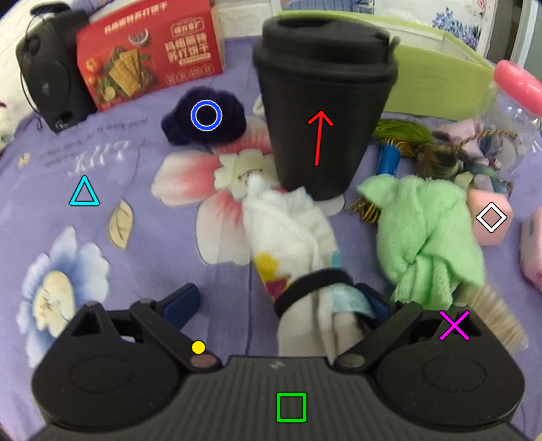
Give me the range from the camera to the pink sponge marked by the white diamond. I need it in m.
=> 0.131 m
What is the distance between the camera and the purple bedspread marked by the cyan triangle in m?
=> 0.210 m
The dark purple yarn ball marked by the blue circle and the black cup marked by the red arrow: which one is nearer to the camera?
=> The black cup
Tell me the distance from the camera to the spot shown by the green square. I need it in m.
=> 0.044 m
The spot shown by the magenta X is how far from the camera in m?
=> 0.070 m
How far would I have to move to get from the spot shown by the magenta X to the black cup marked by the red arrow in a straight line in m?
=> 0.113 m
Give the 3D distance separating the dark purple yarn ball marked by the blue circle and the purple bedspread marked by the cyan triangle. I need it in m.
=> 0.158 m
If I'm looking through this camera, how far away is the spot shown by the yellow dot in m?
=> 0.065 m
